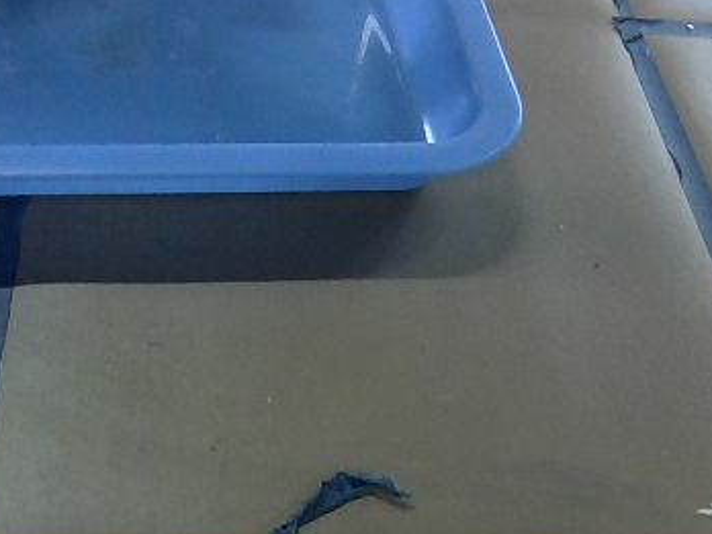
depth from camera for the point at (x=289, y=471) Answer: About 25.7 cm.
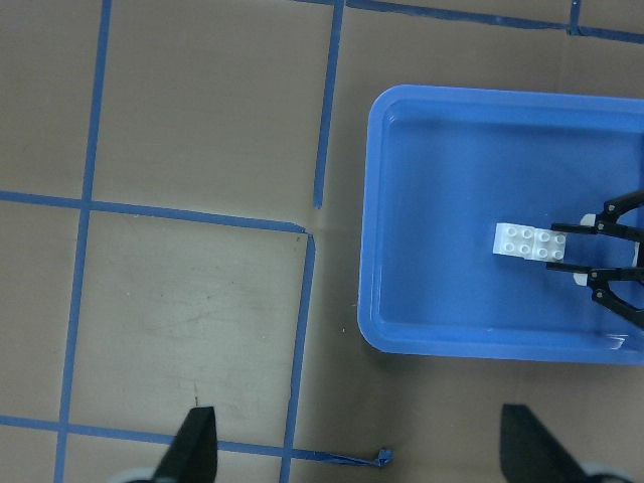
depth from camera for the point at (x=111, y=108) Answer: About 48.9 cm.
